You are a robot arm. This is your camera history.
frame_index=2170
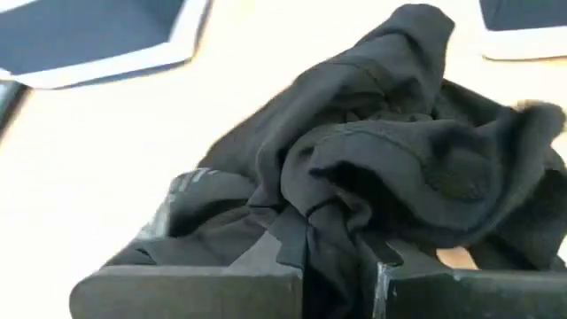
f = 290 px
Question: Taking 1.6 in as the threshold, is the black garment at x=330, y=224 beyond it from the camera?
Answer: Yes

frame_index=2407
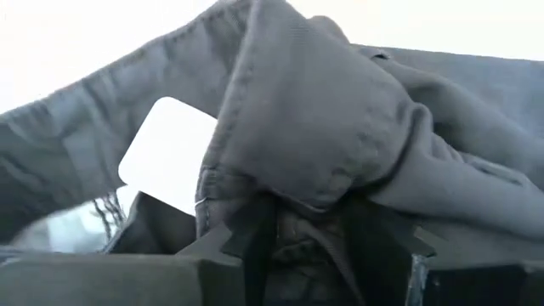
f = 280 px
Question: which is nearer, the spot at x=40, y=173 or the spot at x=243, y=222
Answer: The spot at x=243, y=222

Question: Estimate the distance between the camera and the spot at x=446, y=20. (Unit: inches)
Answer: ~4.7 in

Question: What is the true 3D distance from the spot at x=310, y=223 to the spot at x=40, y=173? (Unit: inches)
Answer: ~4.8 in

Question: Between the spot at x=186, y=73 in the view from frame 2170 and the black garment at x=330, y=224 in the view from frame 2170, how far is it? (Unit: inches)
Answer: ~9.4 in

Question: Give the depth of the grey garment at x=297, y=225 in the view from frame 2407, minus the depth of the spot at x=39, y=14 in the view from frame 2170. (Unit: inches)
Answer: -5.2 in

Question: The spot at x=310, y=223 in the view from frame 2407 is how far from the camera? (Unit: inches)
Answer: ~3.6 in

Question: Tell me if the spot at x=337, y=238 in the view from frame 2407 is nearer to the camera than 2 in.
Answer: No

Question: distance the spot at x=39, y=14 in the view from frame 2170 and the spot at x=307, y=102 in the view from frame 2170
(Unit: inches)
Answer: ~10.1 in

